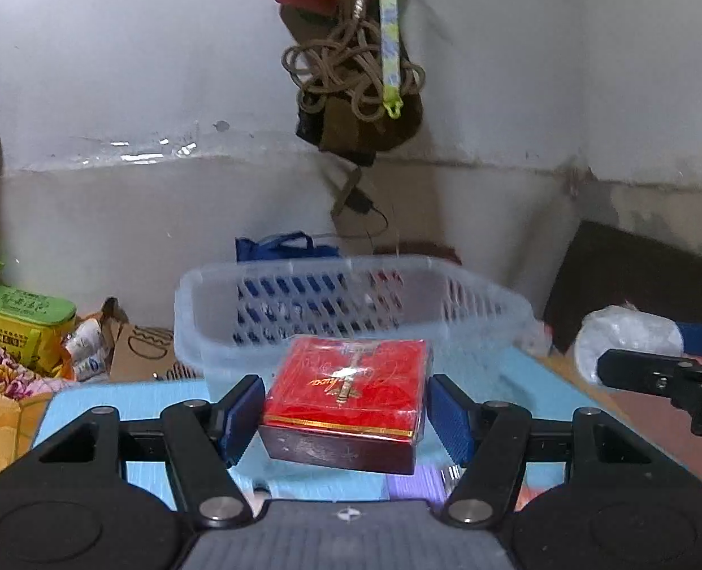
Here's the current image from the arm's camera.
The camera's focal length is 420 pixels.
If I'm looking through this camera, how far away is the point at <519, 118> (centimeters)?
116.5 cm
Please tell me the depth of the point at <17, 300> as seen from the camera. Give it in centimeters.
82.7 cm
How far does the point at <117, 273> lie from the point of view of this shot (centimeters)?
97.0 cm
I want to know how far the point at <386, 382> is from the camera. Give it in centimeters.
13.9 cm
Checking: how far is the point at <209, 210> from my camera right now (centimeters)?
100.0 cm
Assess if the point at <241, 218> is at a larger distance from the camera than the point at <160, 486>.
yes
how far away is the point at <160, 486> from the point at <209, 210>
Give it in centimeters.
82.7 cm
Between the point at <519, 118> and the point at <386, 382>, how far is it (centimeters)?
127.3 cm
